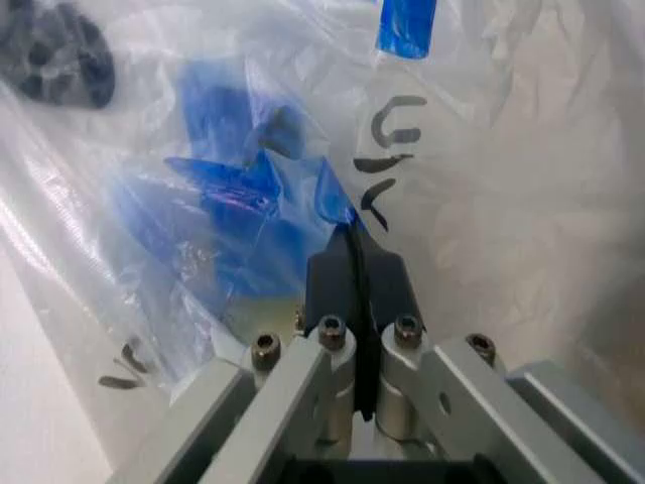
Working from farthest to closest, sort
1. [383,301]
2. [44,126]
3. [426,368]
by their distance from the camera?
1. [44,126]
2. [383,301]
3. [426,368]

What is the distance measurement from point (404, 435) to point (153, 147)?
0.467 ft

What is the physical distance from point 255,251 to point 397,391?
90 millimetres

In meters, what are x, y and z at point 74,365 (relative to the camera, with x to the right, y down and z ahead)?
(-0.122, 0.045, 0.160)

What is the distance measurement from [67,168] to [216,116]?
6.8cm

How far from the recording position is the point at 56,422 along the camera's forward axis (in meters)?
0.164

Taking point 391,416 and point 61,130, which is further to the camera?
point 61,130

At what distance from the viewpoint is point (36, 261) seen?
14.9cm

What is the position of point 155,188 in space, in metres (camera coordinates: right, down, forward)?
(-0.077, -0.020, 0.152)

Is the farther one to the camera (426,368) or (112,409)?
(112,409)

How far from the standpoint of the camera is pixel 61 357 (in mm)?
159

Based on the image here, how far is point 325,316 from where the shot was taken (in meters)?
0.094

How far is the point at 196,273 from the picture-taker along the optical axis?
0.518 feet

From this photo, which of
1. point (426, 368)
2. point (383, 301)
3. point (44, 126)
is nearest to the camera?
point (426, 368)

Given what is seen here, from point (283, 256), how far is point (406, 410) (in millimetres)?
84

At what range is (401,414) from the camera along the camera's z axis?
9.2cm

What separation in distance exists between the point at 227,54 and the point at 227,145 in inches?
1.34

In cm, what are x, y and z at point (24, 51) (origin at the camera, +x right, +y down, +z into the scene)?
(-11.7, -5.7, 12.8)

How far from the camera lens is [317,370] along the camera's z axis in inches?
2.98

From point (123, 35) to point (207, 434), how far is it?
0.144 meters

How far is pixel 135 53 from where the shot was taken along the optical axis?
0.149 m

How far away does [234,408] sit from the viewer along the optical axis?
7.5 centimetres
